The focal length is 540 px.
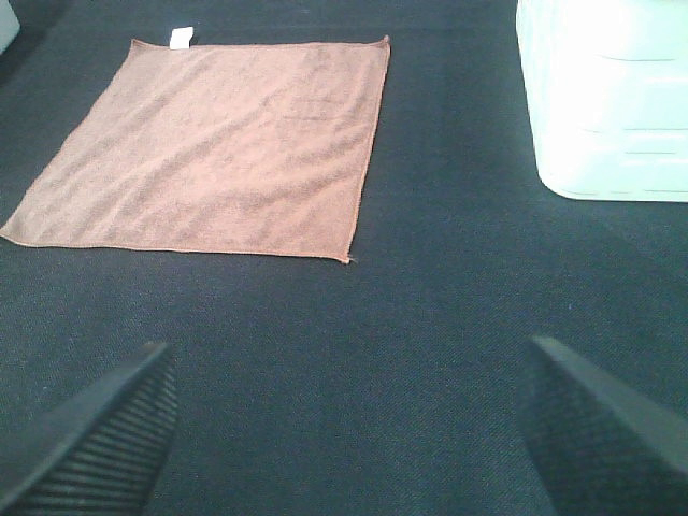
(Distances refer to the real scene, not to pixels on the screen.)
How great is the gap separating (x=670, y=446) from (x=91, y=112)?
0.64m

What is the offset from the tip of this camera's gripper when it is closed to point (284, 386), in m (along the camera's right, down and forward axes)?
(-0.042, 0.072, 0.258)

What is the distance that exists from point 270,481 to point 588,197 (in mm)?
337

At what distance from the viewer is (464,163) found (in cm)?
50.3

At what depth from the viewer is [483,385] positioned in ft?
1.21

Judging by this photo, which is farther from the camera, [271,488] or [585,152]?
[585,152]

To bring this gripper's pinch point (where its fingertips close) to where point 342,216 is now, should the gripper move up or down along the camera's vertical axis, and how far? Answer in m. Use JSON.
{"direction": "up", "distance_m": 0.052}

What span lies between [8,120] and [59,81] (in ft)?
0.26

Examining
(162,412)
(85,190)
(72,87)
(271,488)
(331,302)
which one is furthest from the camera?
(72,87)

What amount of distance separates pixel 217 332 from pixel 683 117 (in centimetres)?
37.2

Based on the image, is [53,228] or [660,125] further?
[53,228]

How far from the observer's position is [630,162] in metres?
0.42

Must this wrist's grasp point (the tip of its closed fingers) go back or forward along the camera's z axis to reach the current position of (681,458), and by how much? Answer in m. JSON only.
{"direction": "back", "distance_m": 0.049}

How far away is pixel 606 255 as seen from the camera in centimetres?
42.7

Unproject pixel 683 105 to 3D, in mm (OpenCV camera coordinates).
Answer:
(235, -93, 377)

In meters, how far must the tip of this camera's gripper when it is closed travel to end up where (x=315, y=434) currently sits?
0.25

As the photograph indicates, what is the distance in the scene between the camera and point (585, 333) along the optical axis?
0.39 metres

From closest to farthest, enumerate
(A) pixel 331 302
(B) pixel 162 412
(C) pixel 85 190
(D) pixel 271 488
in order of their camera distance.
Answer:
(B) pixel 162 412 < (D) pixel 271 488 < (A) pixel 331 302 < (C) pixel 85 190

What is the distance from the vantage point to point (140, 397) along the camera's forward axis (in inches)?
3.92

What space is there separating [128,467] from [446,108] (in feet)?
1.69

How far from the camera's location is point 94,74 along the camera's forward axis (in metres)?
0.65

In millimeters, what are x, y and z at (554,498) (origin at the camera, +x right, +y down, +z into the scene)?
(41, 50, 105)

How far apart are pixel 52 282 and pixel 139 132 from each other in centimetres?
19.0

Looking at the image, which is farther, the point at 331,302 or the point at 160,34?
the point at 160,34

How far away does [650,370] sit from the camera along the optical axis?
36.5 cm

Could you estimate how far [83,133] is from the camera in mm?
576

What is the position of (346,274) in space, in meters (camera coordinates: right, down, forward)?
(0.002, 0.028, 0.435)
